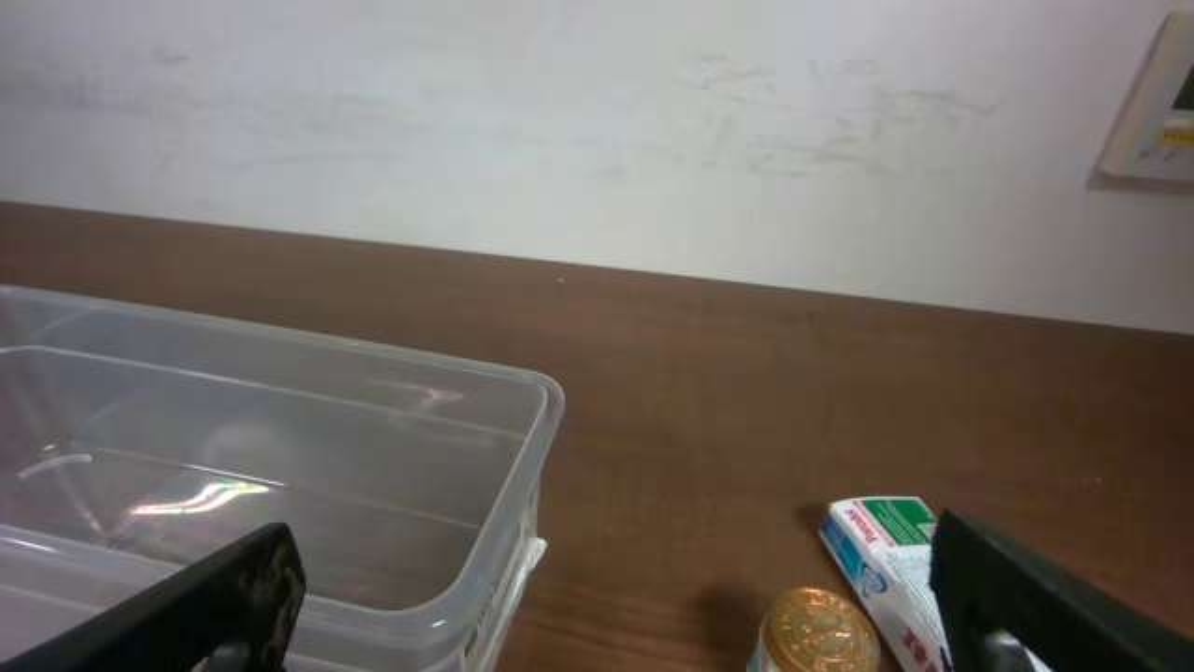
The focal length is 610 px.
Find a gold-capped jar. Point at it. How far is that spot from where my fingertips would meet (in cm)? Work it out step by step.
Where the fingertips would meet: pixel (590, 556), depth ≈ 9.5 cm
Gold-capped jar: pixel (818, 637), depth ≈ 22.0 cm
Ahead = object depth - fingertip depth = 22.0 - 9.5 = 12.5 cm
Right of the fingertips ≈ 8.3 cm
Down from the fingertips ≈ 7.6 cm
Distance = sqrt(ahead^2 + right^2 + down^2) = sqrt(12.5^2 + 8.3^2 + 7.6^2) = 16.8 cm
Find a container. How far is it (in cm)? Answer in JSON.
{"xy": [196, 428], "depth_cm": 33.2}
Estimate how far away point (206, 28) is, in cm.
58.3
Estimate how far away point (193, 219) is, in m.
0.69
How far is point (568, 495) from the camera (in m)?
0.35
